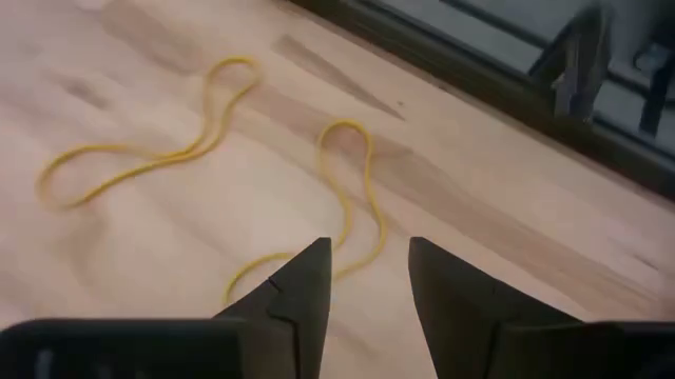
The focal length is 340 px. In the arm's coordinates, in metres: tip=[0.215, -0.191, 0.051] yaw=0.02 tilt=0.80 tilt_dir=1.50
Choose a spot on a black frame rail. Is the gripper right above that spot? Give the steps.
Black frame rail: at (476, 78)
Where the gripper would land: (346, 289)
Gap right in the image: about 0.089 m
Gap up in the image: about 0.140 m
Image right, in the arm's axes = (cos(yaw), sin(yaw)) = (cos(0.02), sin(0.02)) = (1.000, 0.020)
Image up, in the arm's axes = (-sin(yaw), cos(yaw)) = (-0.020, 1.000)
Move = gap right * image right + gap up * image up = 0.089 * (1.000, 0.020) + 0.140 * (-0.020, 1.000) = (0.086, 0.142) m
Goal = tip + move = (0.215, -0.191) + (0.086, 0.142) = (0.301, -0.049) m
Distance to move = sqrt(0.086^2 + 0.142^2) = 0.166 m
Lined up (within 0.02 m)? 0.166 >= 0.02, so no
